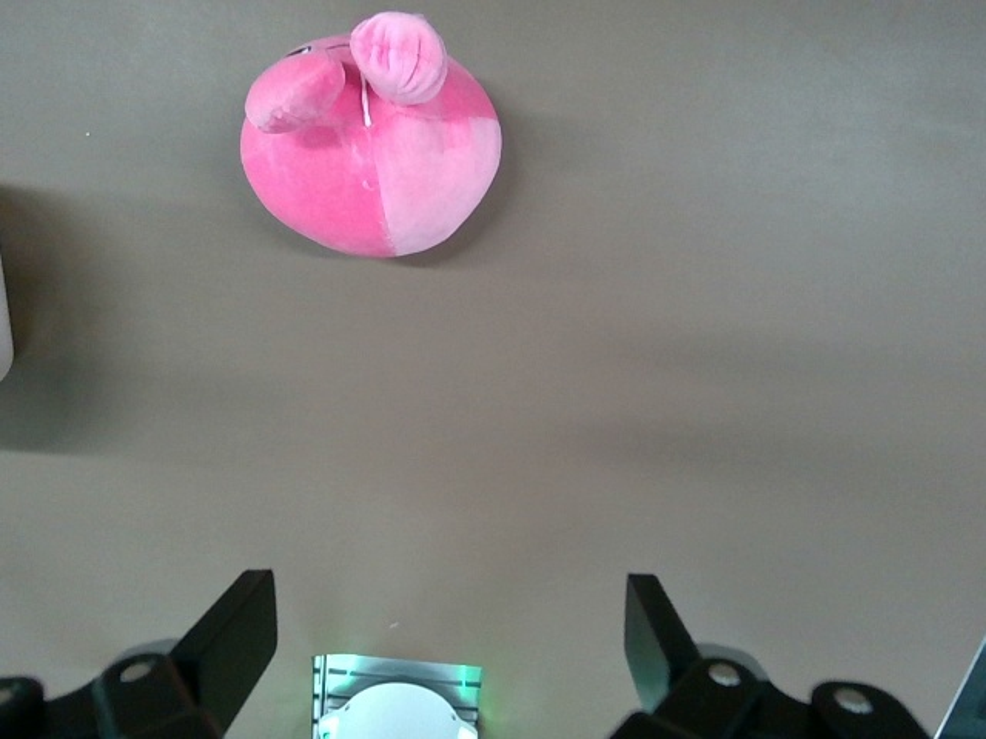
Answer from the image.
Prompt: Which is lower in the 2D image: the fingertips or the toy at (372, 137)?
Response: the fingertips

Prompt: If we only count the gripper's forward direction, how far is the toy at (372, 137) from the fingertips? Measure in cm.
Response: 22.7

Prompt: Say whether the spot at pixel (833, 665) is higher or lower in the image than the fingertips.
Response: lower

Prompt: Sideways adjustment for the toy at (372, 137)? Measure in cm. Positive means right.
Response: -6.4

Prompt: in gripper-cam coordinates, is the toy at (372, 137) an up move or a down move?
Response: up

